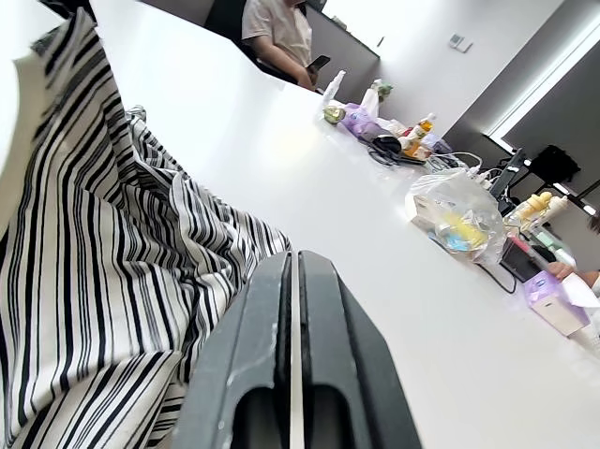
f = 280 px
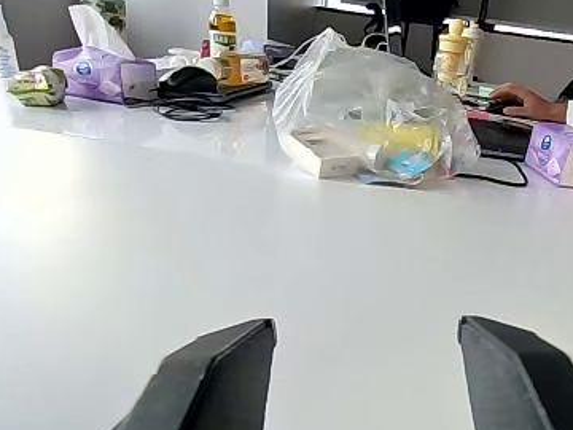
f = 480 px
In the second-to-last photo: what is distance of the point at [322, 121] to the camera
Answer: 866 millimetres.
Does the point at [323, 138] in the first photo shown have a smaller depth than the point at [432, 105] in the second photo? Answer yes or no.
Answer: No.
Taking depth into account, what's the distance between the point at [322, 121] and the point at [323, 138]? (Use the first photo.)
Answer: 133 millimetres.
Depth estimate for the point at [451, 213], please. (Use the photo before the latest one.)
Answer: 670 millimetres.
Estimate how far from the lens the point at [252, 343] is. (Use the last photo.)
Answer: 88 millimetres.
